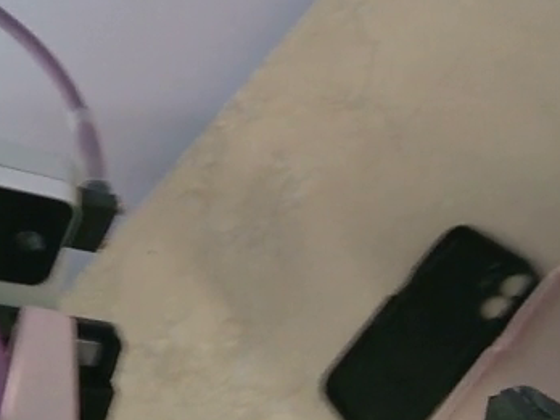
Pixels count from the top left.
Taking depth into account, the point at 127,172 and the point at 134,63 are 14.1 cm apart.
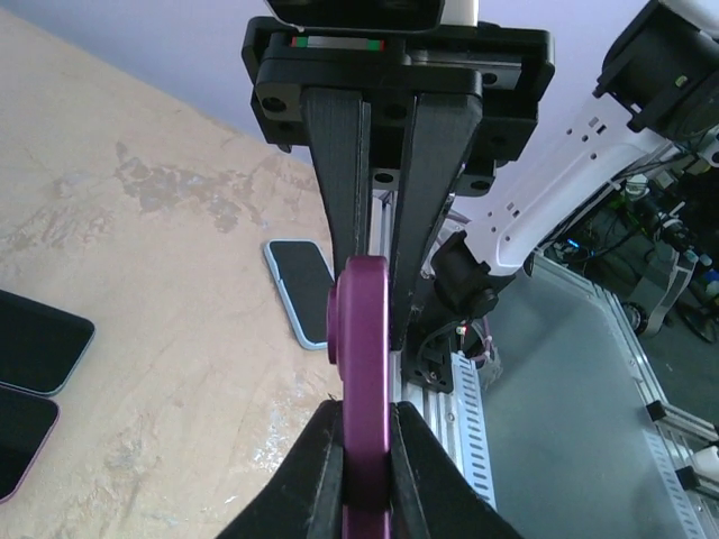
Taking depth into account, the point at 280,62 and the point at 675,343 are 354.7 cm apart.
